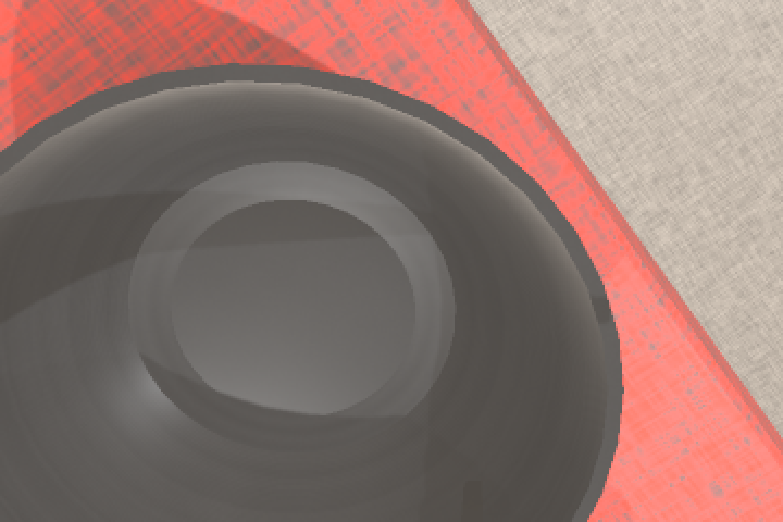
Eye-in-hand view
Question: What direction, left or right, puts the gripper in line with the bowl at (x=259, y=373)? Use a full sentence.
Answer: Measured against the claw, the bowl at (x=259, y=373) lies left.

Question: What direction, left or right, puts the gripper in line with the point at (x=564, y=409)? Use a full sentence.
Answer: Measured against the claw, the point at (x=564, y=409) lies left.

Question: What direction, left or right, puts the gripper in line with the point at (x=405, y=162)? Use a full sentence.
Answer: Measured against the claw, the point at (x=405, y=162) lies left.

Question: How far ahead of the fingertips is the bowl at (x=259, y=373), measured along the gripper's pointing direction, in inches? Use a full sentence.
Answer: Moving straight along its axis, the tool tip reaches the level of the bowl at (x=259, y=373) after 3.6in.

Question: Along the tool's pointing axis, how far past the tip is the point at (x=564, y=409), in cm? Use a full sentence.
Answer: Measured along the approach axis, the fingertips are short of the point at (x=564, y=409) by 6.6cm.

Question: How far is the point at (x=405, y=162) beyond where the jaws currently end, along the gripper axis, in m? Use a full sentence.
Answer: Along where the gripper points, the separation between its tips and the point at (x=405, y=162) is 0.084m.

